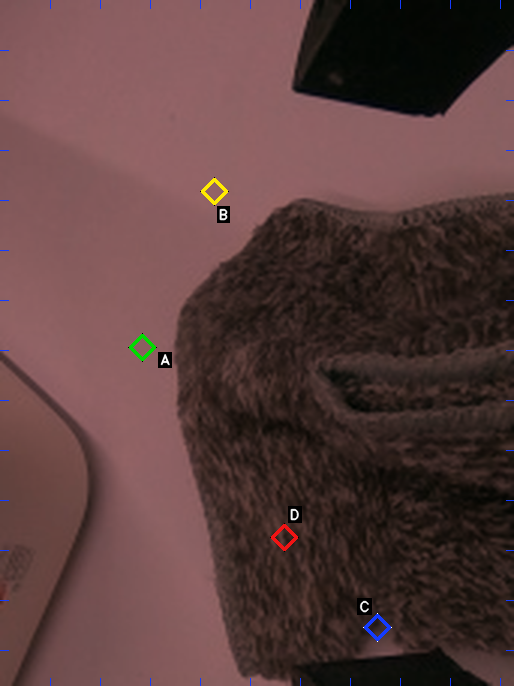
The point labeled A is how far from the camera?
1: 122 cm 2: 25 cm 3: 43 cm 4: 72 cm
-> 2
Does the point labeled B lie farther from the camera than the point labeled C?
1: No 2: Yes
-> 2
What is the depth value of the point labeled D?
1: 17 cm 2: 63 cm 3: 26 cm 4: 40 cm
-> 1
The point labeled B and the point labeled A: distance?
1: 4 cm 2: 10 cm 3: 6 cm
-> 3
